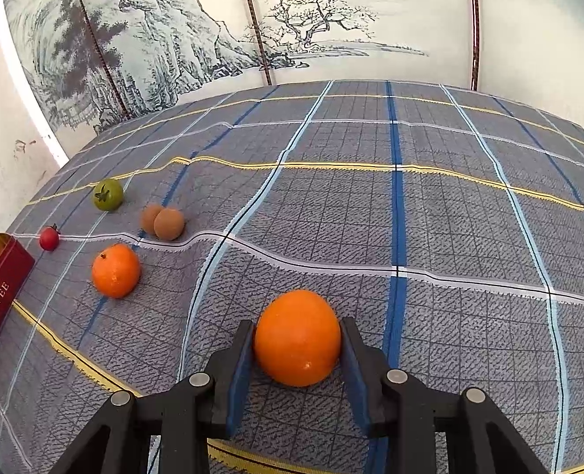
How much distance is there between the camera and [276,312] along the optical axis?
104mm

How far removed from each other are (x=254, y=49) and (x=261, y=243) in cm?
60.3

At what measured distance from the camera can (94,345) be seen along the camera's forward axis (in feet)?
0.448

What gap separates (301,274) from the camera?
0.500 feet

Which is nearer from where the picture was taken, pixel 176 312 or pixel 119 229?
pixel 176 312

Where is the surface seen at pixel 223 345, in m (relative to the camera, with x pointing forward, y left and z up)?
(0.119, 0.033, -0.051)

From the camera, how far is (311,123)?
0.996 ft

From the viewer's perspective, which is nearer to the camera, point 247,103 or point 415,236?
point 415,236

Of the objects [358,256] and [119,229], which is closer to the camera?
[358,256]

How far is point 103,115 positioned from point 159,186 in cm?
79.1

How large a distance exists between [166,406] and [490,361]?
0.137 m

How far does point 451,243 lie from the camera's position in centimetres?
14.9

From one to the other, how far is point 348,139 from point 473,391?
9.84 inches

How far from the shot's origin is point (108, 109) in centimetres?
69.5

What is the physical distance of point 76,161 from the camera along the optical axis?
52.5 centimetres

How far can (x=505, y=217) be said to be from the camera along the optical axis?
15.4 centimetres

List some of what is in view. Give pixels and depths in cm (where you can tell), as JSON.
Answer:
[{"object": "orange", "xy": [297, 338], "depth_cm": 9.4}, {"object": "green tomato", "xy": [109, 194], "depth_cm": 24.3}, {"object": "red tomato", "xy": [48, 238]}, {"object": "painted screen", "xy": [207, 38], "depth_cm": 52.9}]

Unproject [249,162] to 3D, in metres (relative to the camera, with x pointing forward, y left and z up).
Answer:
(0.259, 0.042, 0.075)
